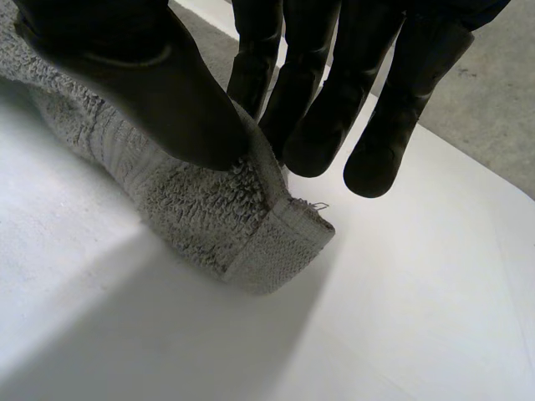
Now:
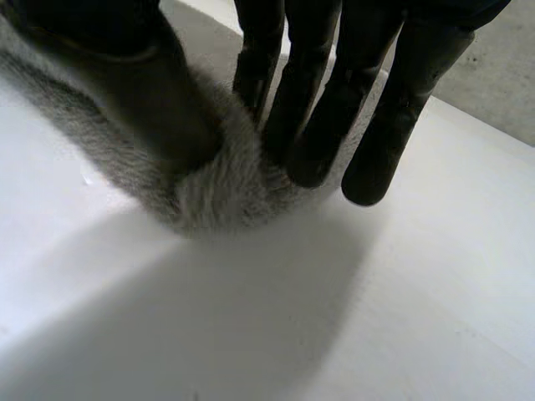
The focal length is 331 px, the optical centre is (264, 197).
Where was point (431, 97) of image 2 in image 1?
hidden
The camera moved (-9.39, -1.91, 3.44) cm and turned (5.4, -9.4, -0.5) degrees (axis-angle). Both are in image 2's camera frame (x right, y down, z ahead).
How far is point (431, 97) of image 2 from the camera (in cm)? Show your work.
In image 1: hidden, so can't triangulate
Depth by eye ≈ 57.6 cm
